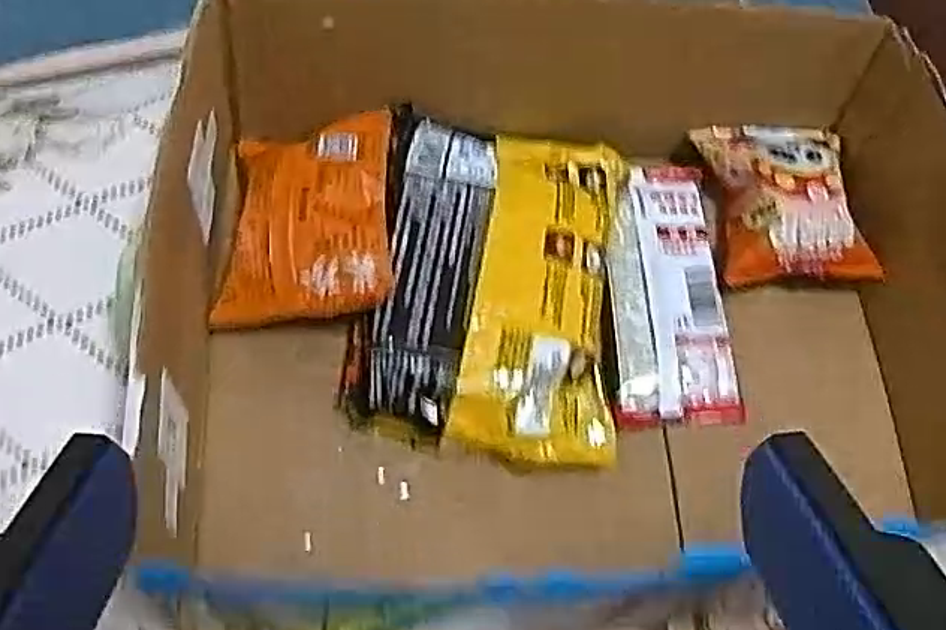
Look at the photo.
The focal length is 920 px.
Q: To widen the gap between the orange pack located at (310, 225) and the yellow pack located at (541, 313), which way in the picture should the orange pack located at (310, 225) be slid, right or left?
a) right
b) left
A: b
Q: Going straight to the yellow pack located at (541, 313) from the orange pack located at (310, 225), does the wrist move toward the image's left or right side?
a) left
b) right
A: b
